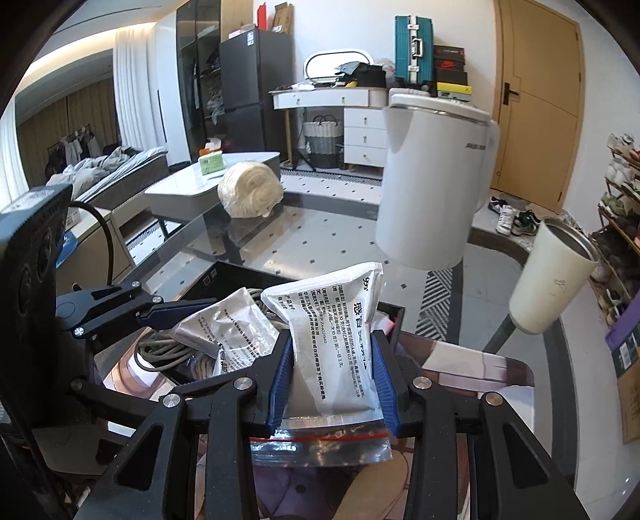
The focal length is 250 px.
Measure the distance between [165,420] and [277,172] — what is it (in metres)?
1.327

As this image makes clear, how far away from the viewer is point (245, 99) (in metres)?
1.681

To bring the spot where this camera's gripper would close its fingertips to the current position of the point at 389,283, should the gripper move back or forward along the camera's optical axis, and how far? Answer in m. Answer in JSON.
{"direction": "forward", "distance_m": 0.174}

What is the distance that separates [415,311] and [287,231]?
0.802ft

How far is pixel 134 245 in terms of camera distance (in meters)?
1.209

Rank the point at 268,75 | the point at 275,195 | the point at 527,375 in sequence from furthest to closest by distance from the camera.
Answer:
the point at 268,75, the point at 275,195, the point at 527,375

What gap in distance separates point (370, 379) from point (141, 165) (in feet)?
6.524

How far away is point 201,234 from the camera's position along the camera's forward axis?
40.6 centimetres

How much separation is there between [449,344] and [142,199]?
1.966 metres

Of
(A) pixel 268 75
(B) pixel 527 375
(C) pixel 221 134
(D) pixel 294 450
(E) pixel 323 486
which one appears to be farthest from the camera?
(C) pixel 221 134

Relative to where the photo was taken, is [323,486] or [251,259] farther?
[251,259]

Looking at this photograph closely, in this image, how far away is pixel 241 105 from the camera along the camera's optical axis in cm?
174.6

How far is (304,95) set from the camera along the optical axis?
5.108 ft

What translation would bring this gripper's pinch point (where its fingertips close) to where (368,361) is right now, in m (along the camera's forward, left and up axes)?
(-0.016, -0.017, -0.004)

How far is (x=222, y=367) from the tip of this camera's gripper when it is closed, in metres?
0.070

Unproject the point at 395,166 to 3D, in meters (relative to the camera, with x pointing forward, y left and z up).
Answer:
(0.272, -0.077, 0.135)

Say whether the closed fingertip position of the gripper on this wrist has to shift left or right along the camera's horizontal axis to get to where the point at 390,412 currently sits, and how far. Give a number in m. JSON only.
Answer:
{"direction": "right", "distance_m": 0.019}

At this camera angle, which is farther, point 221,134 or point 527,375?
point 221,134

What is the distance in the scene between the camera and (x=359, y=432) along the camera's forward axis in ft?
0.336

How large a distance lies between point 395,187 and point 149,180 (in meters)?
1.878

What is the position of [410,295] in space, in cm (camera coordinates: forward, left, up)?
(28.6, -9.5, -2.2)

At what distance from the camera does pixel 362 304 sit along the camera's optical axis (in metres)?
0.123

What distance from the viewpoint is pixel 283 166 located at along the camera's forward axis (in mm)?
2172

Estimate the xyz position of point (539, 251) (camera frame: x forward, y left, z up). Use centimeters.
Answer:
(18.7, -21.6, 2.7)

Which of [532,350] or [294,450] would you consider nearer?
[294,450]

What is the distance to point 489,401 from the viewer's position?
6.3 centimetres

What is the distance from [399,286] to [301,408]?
22.2cm
